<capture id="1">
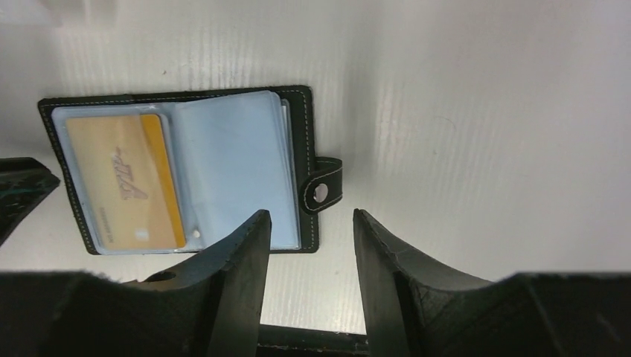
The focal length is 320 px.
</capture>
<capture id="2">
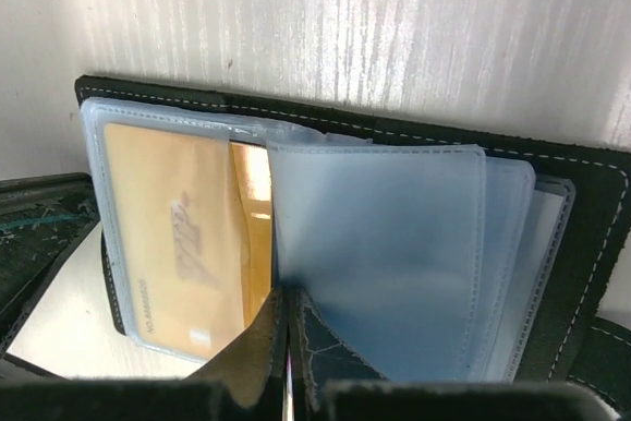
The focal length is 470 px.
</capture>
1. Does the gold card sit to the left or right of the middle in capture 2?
left
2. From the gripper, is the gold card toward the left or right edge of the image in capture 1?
left
